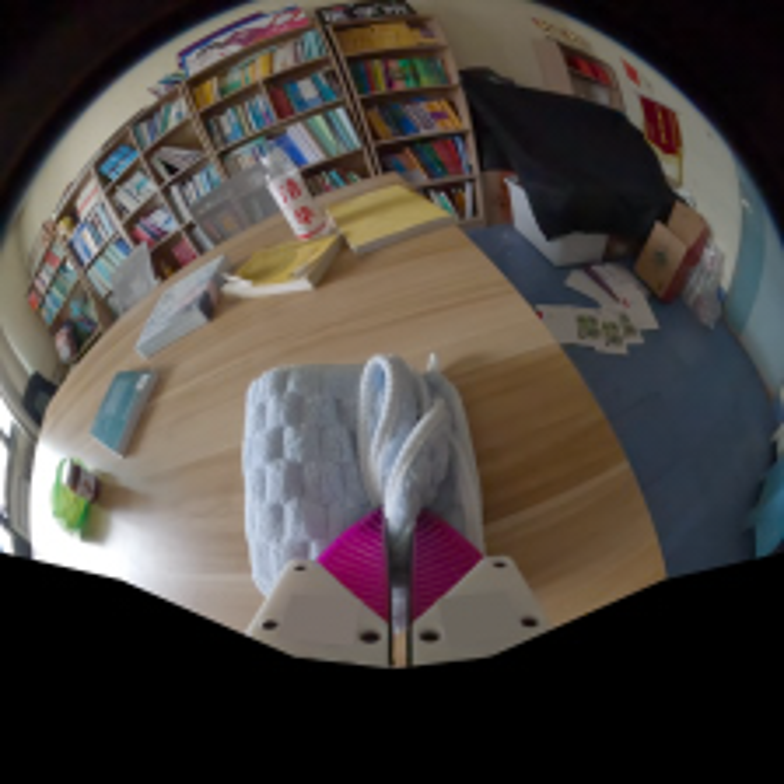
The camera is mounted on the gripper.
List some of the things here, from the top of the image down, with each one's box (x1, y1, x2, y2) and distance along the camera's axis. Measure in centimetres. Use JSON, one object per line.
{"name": "wooden bookshelf", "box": [182, 24, 374, 178], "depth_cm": 145.5}
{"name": "white bottle", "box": [262, 147, 332, 242], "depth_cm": 46.6}
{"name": "cardboard box", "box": [480, 172, 514, 224], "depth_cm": 160.8}
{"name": "white box", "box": [504, 175, 609, 266], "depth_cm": 128.8}
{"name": "yellow book", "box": [326, 186, 455, 256], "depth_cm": 50.8}
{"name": "yellow book", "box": [224, 234, 343, 298], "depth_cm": 46.0}
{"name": "thick grey book", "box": [136, 256, 228, 357], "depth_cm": 48.0}

